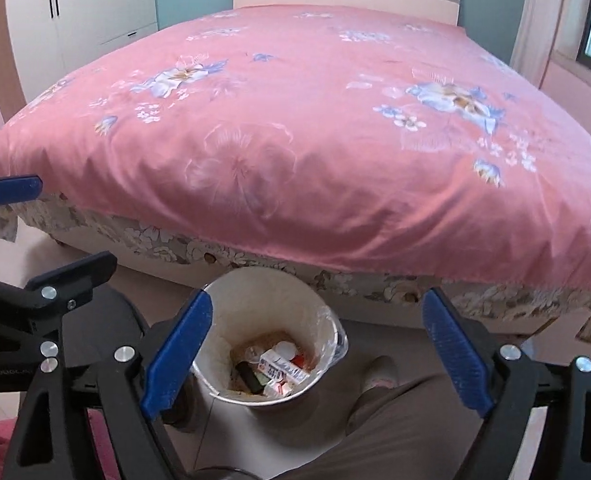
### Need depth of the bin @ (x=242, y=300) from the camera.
approximately 22.9 in

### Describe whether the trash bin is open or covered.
Open

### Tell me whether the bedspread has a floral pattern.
Yes, it does

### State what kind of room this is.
It is a bedroom.

